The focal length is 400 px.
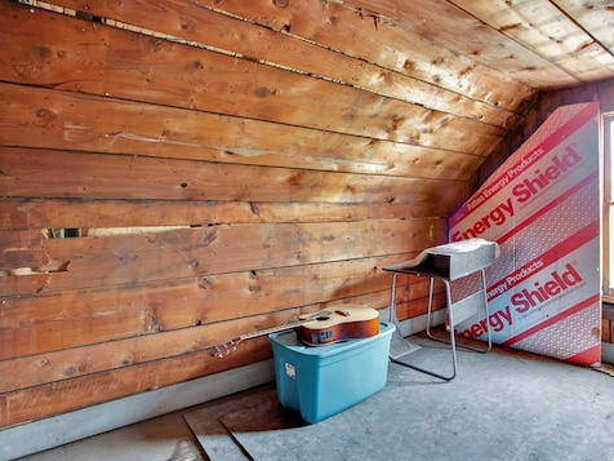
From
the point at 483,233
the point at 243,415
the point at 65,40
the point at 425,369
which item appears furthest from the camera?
the point at 483,233

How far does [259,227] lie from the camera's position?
2.29 m

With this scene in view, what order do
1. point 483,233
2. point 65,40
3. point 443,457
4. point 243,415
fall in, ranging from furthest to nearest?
point 483,233
point 243,415
point 443,457
point 65,40

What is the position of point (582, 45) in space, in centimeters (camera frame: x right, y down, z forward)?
(138, -92, 196)

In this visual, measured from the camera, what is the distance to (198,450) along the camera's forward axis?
1.76 meters

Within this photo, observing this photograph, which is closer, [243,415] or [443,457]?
[443,457]

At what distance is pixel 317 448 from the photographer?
1.76 meters

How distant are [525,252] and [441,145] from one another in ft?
3.39

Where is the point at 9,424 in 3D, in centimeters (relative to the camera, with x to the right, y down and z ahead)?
(-123, 80, 167)

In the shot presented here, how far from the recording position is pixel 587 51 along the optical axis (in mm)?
2029

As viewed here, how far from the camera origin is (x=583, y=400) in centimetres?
215

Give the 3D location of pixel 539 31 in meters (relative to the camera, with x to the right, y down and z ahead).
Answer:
(1.05, -0.90, 1.77)

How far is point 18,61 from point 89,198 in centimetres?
65

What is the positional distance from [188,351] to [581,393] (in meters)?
2.18

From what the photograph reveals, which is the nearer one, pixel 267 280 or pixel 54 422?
pixel 54 422

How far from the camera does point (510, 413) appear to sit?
6.67 feet

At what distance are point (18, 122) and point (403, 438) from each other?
2.01 m

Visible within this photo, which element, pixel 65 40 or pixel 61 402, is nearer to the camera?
pixel 65 40

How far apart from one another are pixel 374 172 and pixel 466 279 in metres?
1.35

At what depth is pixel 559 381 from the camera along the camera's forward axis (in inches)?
93.9

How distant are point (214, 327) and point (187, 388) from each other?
0.33 m

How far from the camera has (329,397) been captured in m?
1.99

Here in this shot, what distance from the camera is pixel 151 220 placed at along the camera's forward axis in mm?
1923
